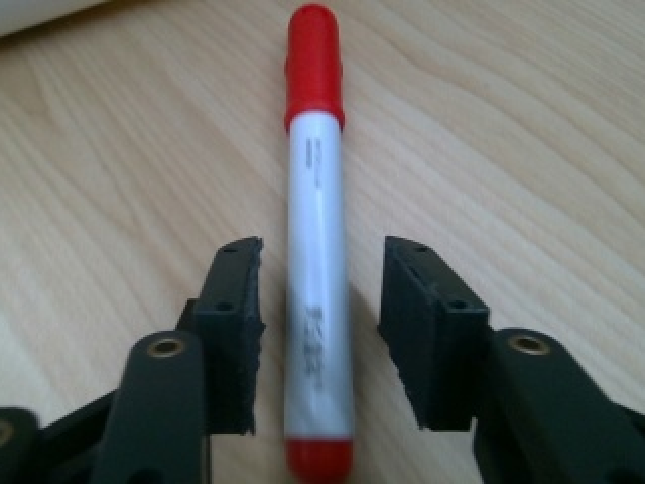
If I drew a straight line from the surface at (460, 174) to the red-capped marker at pixel (315, 251), how long would it be? Use centimetres. Roughly is fine. Leave out the unit.
7
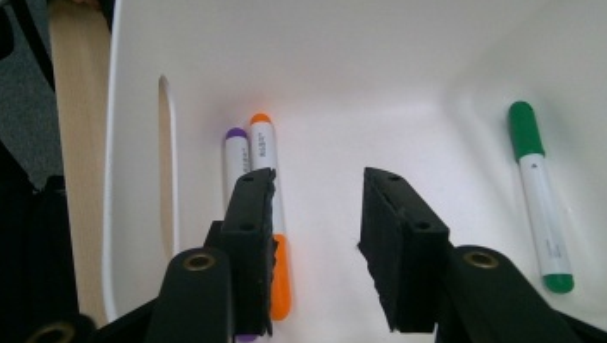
If I drew a straight line from the surface at (544, 6) to the orange marker at pixel (283, 281), how long would it be? Use centimetres. Roughly is fine. Leave out the unit.
22
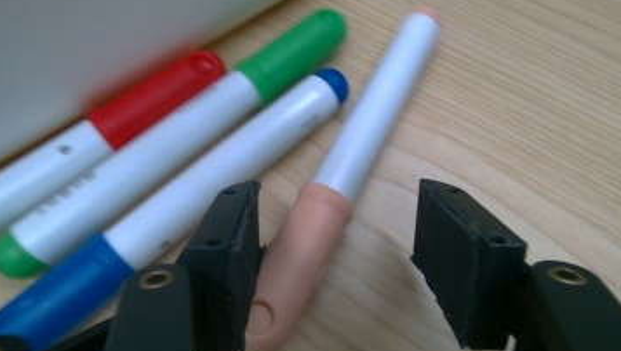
If I drew a straight line from the blue-capped marker at pixel (227, 160) to the surface at (87, 63), how long would it be? Use centimetres. Roughly is fine. Leave out the unit.
5
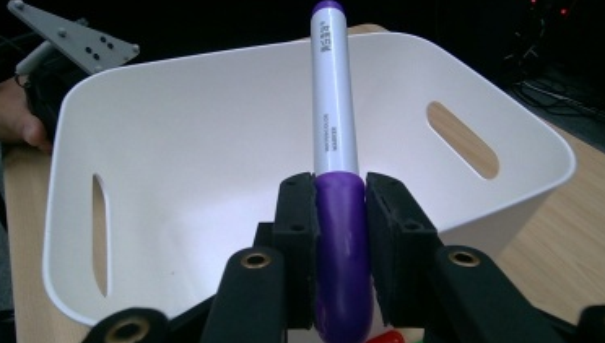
If I drew a straight line from the purple marker at pixel (335, 186) to the surface at (124, 295), how long would it be? Use centimetres. Roughly is fine. Leave out the unit.
16
